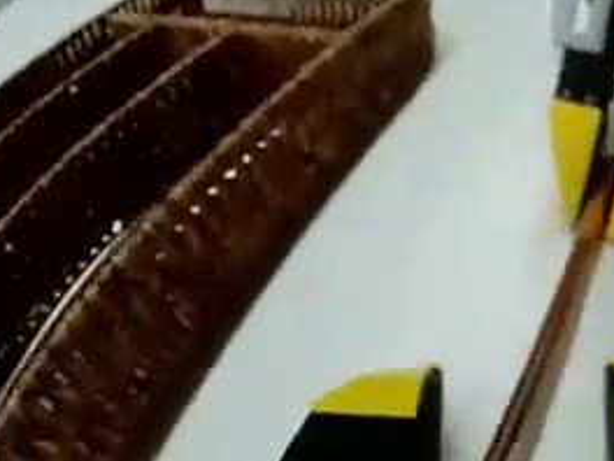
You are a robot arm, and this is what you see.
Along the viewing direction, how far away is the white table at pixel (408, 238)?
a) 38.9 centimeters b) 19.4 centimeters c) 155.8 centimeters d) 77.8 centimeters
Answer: b
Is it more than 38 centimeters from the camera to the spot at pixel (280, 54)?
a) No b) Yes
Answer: a
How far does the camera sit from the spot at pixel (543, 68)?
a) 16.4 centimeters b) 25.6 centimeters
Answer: b
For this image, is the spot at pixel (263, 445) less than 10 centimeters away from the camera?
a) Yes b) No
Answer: b
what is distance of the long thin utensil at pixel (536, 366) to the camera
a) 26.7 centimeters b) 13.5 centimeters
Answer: b
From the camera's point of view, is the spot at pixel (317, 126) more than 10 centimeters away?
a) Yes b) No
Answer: a
